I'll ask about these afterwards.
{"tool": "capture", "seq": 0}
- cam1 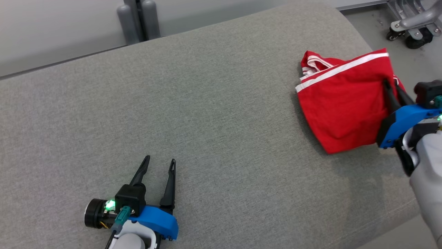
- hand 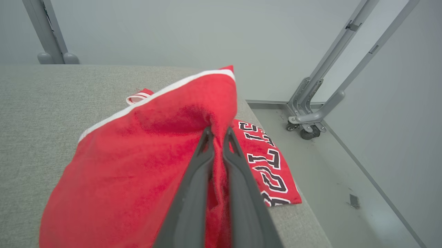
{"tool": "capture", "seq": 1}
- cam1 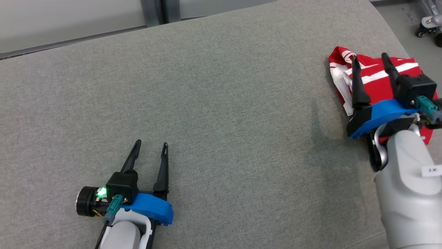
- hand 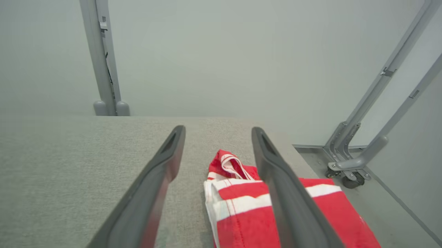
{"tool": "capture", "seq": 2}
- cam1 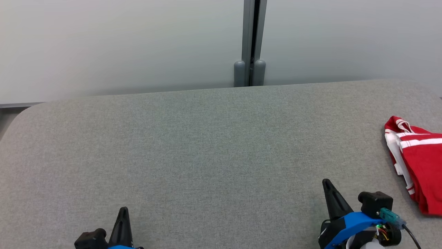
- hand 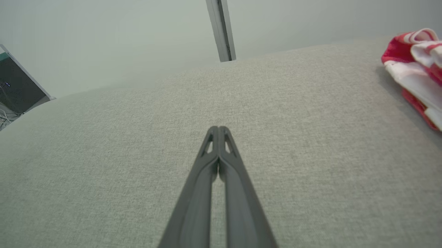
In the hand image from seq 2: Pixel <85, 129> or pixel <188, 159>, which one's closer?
pixel <188, 159>
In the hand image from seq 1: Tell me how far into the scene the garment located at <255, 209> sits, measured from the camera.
~15 centimetres
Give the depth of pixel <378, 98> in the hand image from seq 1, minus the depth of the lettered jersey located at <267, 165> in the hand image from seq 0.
51 centimetres
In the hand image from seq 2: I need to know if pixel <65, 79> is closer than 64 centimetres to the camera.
no
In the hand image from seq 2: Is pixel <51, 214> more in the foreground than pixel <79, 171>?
yes
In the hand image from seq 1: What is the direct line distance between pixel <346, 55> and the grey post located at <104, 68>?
~84 centimetres
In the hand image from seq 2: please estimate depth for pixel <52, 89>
~88 centimetres
